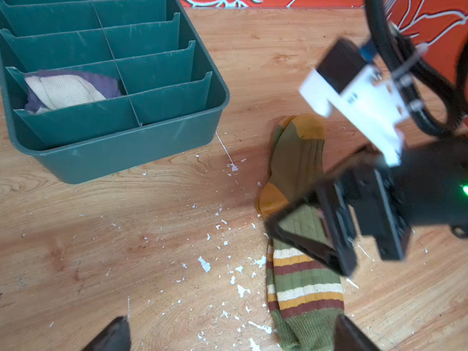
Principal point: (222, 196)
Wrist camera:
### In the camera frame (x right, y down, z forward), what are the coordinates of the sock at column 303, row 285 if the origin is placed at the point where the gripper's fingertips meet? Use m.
[0.094, 0.059, 0.207]

